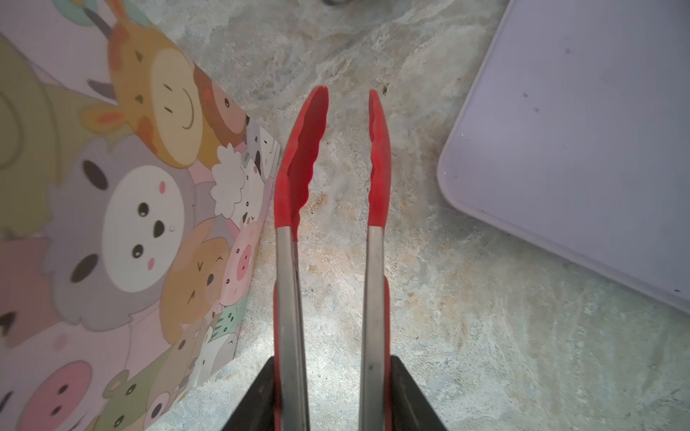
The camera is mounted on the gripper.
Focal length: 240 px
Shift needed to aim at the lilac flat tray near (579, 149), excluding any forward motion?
201 millimeters right, then 56 millimeters up
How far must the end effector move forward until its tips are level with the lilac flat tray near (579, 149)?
139 millimeters
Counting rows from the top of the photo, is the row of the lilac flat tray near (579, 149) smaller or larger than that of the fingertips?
smaller
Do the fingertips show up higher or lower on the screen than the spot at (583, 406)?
higher
